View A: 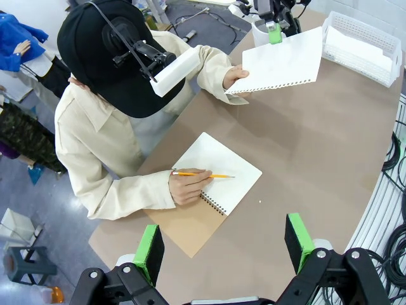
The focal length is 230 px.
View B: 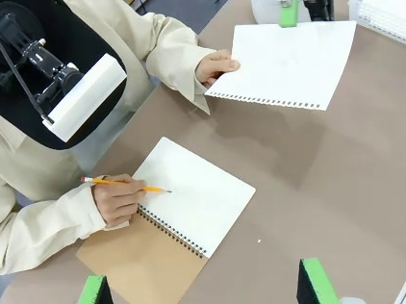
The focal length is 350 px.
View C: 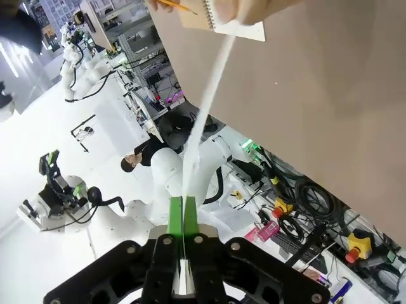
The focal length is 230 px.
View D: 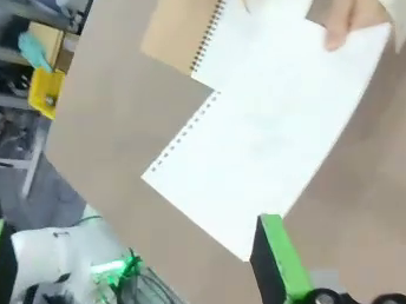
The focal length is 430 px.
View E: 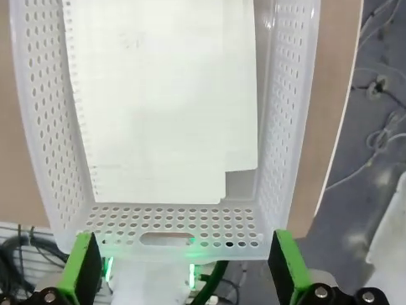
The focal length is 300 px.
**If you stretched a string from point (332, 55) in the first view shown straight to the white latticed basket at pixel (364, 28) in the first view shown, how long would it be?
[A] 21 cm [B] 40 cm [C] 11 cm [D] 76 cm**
A

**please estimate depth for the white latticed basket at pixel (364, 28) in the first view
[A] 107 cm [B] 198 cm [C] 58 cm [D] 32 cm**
C

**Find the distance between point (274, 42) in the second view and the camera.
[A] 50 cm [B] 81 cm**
A

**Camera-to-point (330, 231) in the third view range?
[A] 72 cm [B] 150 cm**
A

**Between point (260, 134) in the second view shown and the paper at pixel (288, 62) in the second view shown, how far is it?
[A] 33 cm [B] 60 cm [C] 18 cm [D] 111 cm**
C

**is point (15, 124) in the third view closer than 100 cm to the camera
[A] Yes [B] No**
B

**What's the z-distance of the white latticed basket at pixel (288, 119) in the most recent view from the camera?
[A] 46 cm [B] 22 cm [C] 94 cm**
B

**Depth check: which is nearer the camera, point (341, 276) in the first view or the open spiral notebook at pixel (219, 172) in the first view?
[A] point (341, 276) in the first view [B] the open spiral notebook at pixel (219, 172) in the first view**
A

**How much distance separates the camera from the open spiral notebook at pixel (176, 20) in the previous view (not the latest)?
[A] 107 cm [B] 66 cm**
B

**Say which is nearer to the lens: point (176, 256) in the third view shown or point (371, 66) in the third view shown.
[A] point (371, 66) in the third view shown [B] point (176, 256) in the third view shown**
B

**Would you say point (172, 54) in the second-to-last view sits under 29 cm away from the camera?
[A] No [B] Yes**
A

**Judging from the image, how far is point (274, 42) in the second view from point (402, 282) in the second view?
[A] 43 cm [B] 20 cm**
A

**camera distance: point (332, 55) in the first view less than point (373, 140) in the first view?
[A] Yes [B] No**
B

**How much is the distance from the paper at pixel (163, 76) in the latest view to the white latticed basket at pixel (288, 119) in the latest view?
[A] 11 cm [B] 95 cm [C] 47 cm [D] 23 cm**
A

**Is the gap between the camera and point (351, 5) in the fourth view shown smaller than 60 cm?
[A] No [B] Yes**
B

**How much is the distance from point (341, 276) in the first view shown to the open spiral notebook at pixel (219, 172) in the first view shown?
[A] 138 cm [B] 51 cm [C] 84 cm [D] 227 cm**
B

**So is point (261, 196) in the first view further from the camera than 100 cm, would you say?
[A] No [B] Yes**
A

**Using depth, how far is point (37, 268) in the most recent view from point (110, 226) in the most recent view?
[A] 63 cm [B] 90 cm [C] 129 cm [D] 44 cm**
D

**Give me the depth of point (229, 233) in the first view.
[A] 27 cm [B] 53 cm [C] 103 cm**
B

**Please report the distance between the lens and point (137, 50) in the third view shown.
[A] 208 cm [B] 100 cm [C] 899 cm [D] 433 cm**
A

